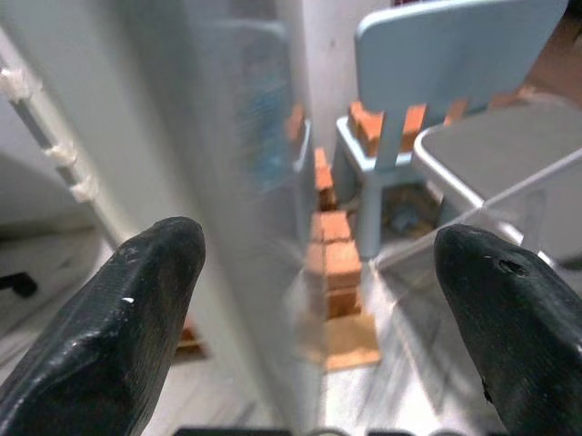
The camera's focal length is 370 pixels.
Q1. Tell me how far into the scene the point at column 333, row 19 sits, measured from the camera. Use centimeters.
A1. 90 centimeters

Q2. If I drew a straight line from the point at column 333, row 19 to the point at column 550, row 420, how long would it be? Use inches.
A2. 39 inches

